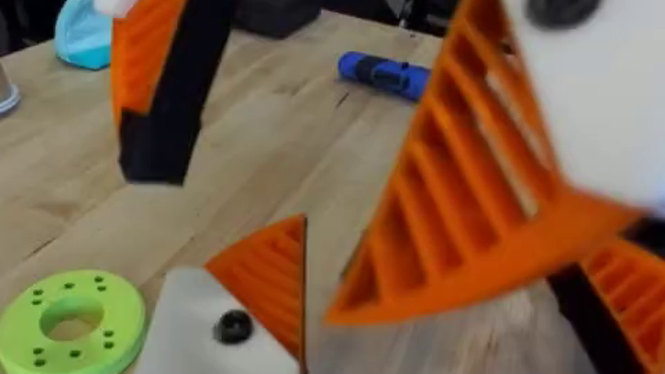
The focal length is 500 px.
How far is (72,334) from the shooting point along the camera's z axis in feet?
1.039

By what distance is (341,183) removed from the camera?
1.662ft

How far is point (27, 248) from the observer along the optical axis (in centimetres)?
37.3

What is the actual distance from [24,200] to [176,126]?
0.324 meters

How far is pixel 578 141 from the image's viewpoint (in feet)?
0.253

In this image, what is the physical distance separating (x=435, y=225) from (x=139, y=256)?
0.330 metres

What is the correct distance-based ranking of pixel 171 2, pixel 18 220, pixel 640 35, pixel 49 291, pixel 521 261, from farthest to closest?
pixel 18 220, pixel 49 291, pixel 171 2, pixel 521 261, pixel 640 35

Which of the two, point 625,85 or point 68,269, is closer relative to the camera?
point 625,85

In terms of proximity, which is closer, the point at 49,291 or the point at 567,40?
the point at 567,40

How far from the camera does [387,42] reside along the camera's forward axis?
865 millimetres

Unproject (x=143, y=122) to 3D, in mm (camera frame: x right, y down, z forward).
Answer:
(-64, -22, 169)

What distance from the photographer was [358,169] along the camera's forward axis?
53.0cm

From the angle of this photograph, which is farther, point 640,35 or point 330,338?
point 330,338

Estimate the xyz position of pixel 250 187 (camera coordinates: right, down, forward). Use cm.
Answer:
(-7.9, 0.1, 47.9)

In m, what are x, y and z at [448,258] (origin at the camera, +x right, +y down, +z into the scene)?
(0.024, 0.015, 0.105)

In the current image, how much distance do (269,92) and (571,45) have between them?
0.598m

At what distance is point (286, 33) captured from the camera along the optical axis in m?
0.820

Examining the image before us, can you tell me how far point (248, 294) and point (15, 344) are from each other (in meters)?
0.233

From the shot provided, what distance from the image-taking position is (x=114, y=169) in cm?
47.0

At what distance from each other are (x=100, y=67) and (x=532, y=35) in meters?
0.665

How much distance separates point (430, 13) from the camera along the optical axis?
5.956 feet

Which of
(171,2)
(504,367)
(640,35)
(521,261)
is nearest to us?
(640,35)

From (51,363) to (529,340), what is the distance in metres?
0.321
